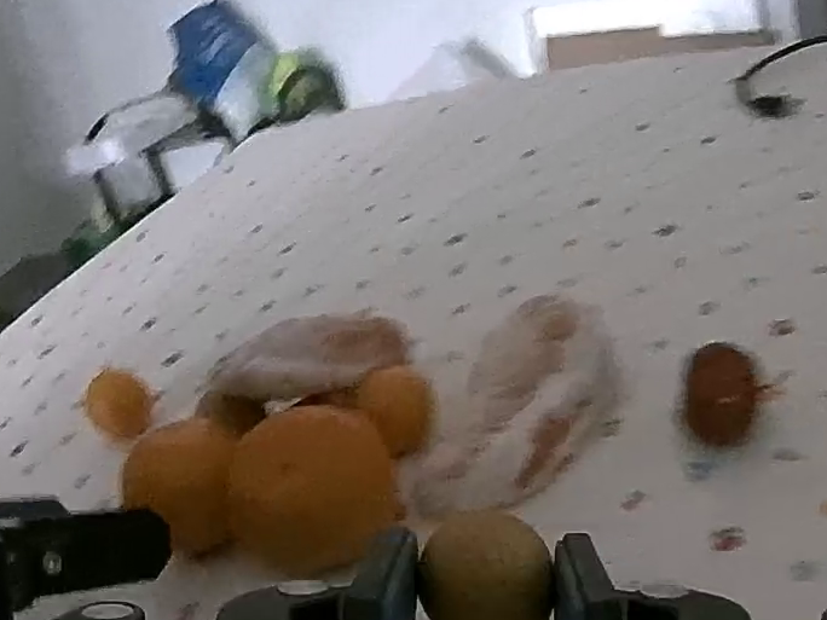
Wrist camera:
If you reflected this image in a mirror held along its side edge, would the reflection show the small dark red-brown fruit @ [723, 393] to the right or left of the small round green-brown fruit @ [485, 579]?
Left.

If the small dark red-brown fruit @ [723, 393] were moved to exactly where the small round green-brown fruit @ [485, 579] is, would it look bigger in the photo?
Yes.

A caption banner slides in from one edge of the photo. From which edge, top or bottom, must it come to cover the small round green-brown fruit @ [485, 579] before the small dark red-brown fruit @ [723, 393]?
Bottom.

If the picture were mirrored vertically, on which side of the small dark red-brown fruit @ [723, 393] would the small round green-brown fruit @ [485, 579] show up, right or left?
Left.

